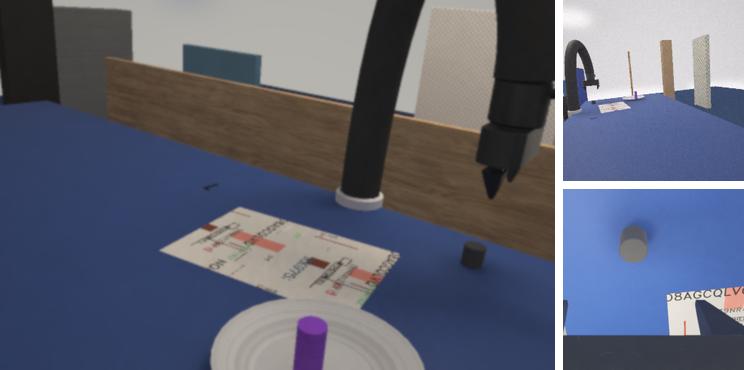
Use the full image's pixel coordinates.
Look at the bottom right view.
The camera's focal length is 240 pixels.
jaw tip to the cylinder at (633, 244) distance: 0.093 metres
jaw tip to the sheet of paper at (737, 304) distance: 0.237 metres
